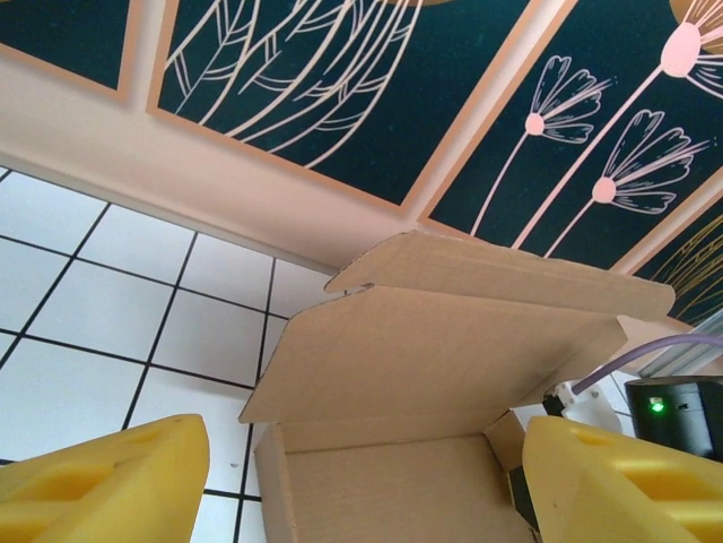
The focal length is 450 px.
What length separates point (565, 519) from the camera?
77 mm

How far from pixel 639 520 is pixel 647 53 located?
0.57m

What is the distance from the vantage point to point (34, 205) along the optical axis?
459mm

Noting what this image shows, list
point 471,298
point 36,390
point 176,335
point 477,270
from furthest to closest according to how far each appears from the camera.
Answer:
point 176,335 > point 36,390 > point 471,298 > point 477,270

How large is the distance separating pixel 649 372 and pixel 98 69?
987 millimetres

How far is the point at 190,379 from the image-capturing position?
1.322 ft

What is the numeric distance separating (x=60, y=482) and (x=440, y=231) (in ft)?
1.88

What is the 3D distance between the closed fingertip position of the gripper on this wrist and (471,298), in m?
0.23

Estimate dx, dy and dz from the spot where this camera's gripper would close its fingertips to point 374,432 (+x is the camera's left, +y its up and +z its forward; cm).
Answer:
(-1.3, -11.5, 32.7)

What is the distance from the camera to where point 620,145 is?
0.54 metres

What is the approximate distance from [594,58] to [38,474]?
570 millimetres

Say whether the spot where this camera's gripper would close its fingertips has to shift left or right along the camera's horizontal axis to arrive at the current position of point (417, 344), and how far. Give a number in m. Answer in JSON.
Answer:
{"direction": "right", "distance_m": 0.041}

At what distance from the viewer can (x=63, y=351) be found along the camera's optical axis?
36.9 centimetres

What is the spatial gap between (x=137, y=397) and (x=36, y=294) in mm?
134

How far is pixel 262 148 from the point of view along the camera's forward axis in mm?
524

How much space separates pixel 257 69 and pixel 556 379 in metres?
0.45

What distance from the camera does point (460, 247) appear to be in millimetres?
253

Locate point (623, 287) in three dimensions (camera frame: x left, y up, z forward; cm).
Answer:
(-20.5, -1.1, 34.6)

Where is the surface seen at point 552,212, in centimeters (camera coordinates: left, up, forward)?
(-26.3, 8.4, 60.3)

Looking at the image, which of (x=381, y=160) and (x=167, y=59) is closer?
(x=167, y=59)

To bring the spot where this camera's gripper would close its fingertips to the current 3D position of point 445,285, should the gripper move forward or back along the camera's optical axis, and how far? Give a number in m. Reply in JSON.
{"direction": "forward", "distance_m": 0.188}

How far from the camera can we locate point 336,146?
526 mm

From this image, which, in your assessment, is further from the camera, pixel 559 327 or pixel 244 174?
pixel 244 174

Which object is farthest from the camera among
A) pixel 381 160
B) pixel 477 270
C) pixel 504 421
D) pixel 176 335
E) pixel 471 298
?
pixel 381 160

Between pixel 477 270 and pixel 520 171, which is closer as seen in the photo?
pixel 477 270

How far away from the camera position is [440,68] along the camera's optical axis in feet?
1.56

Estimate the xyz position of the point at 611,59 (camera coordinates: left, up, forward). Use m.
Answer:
(-0.272, 0.231, 0.476)
